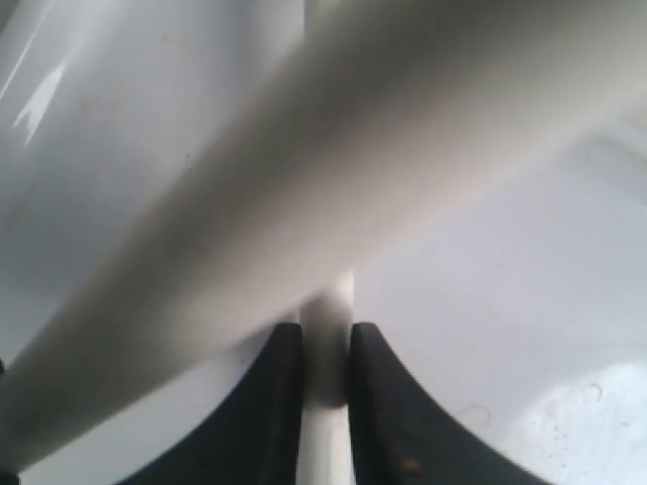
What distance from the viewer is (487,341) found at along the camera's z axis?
0.503 feet

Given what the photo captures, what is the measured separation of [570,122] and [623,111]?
0.058ft

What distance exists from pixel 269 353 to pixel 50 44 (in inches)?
4.05

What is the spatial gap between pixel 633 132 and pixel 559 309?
0.197 ft

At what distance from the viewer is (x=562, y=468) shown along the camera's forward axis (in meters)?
0.16

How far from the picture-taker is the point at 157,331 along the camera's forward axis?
143 mm

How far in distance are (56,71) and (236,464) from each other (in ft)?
0.39

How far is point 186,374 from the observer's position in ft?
0.47

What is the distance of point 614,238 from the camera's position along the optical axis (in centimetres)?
15.9

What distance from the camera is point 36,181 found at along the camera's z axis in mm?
138

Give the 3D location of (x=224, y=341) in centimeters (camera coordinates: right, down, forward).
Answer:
(-2.8, 3.4, 14.4)

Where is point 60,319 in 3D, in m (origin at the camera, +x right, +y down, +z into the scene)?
(-0.072, 0.027, 0.139)

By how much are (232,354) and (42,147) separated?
3.06 inches

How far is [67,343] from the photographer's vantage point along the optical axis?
140 millimetres

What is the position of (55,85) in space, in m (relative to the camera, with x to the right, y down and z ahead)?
(-0.072, -0.037, 0.137)

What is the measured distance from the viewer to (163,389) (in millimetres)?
142

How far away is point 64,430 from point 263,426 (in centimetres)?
9.6

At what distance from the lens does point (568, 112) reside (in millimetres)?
160
